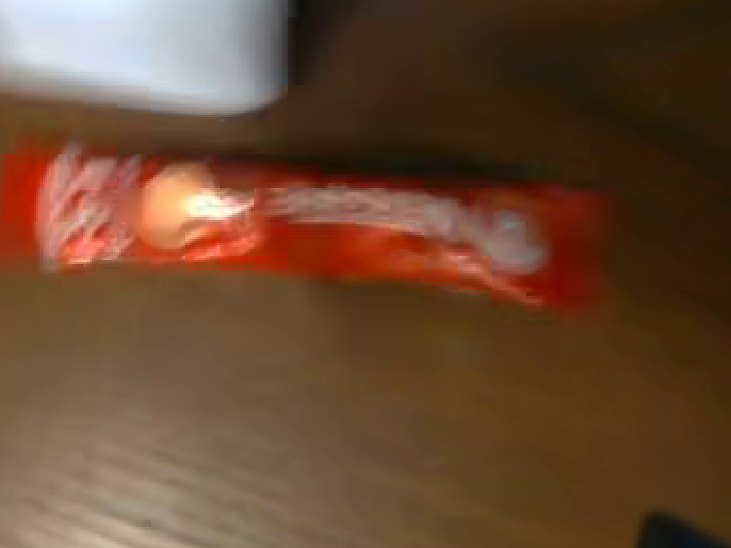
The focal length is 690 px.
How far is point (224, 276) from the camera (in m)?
0.19
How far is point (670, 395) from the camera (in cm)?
18.3
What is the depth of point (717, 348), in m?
0.18
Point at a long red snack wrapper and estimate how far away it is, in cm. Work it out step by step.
Position in the image: (299, 229)
Edges: (293, 273), (303, 167)
Apparent span = √((303 - 293)² + (273 - 167)²) = 106 px
Real span ≈ 2.8 cm
Distance = focal length · real span / apparent span = 690 · 2.8 / 106 = 18.2 cm
